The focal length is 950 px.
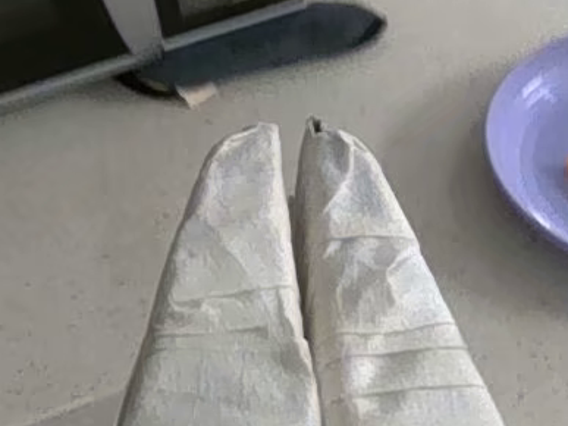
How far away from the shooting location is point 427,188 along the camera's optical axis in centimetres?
55.5

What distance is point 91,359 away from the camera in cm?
50.5

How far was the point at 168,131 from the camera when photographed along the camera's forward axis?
1.963 ft

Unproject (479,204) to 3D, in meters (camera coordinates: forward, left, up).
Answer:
(0.542, -0.107, 0.005)

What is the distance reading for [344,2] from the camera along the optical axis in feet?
2.119

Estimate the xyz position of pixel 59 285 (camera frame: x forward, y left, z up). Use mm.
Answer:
(537, 130, -42)

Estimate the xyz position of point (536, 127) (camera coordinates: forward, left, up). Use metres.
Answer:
(0.572, -0.146, 0.051)

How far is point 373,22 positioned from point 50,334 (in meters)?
0.291

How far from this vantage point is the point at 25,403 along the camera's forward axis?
19.42 inches

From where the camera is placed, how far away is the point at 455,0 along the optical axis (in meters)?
0.652

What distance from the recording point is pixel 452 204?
1.786 ft

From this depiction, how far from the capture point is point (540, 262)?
1.684 ft

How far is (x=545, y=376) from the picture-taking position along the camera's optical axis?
1.551ft

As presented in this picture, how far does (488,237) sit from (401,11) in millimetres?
198
